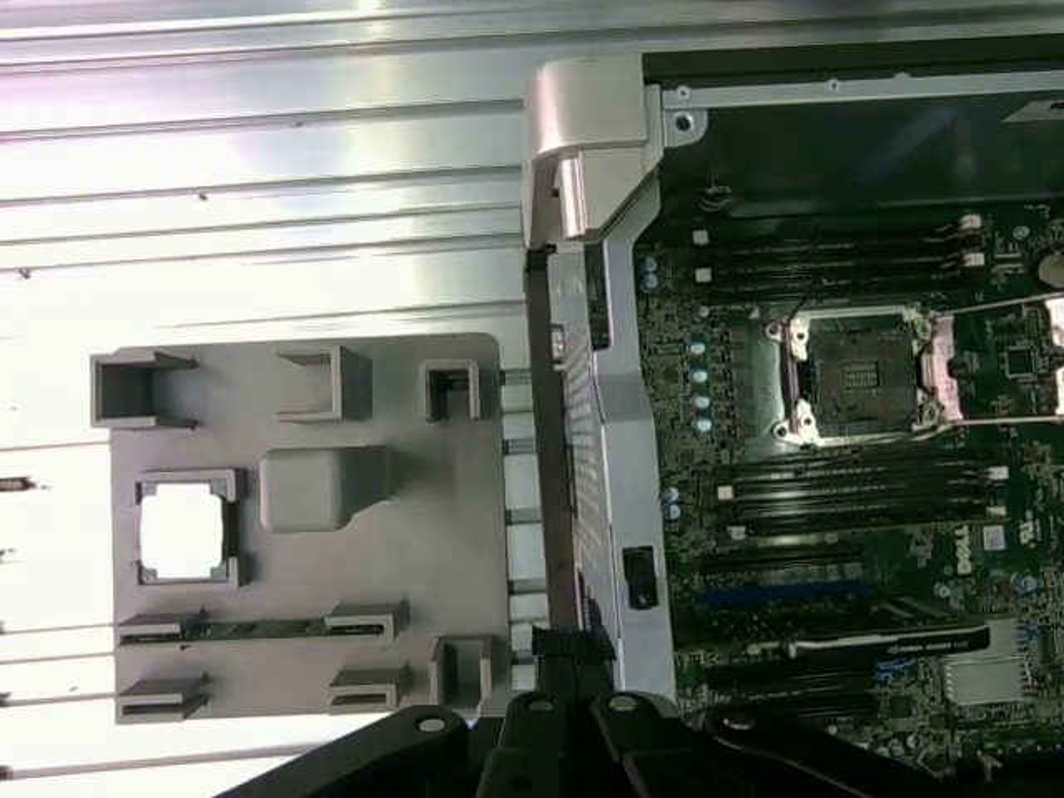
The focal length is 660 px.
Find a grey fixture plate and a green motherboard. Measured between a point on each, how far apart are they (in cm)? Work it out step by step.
Grey fixture plate: pixel (426, 549), depth ≈ 36.7 cm
Green motherboard: pixel (855, 373), depth ≈ 36.1 cm
Offset across the image ≈ 25.6 cm
Depth offset = 36.7 − 36.1 = 0.6 cm
Straight-line distance = √(offset across the image² + depth offset²) = √(25.6² + 0.6²) = 25.6 cm
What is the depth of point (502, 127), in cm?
38.2
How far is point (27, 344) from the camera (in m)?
0.373
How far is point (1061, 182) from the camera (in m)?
0.342
